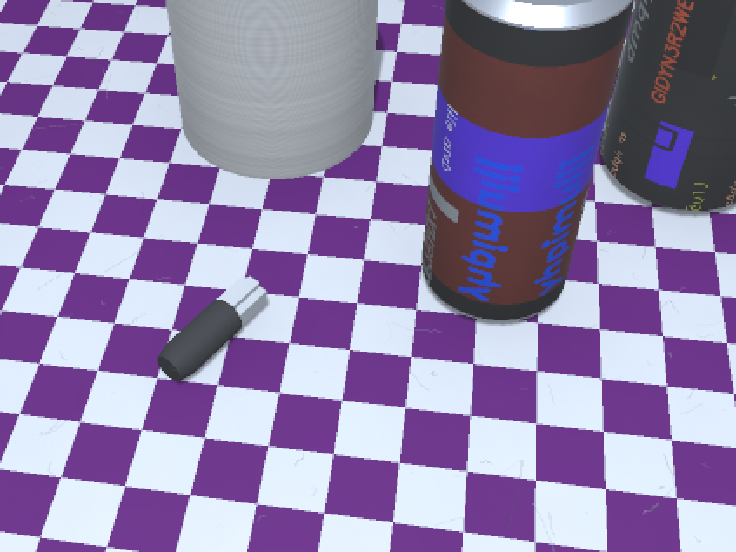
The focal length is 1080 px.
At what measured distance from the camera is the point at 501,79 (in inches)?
12.30

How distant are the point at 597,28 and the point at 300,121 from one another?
0.150 meters

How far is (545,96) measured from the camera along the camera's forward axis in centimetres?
31.4

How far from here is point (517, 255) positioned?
0.365 meters

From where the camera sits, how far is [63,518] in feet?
1.110

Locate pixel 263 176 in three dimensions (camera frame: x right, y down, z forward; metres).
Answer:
(-0.043, -0.041, 0.442)

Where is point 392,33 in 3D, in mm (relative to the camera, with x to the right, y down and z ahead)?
(11, -113, 509)

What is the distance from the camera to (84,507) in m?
0.341

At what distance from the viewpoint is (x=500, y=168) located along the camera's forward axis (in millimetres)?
337

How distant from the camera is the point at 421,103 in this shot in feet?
1.562

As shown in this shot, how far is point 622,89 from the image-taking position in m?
0.418

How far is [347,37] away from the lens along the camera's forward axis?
0.405 metres

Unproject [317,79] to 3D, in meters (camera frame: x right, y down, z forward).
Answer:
(-0.019, -0.075, 0.410)
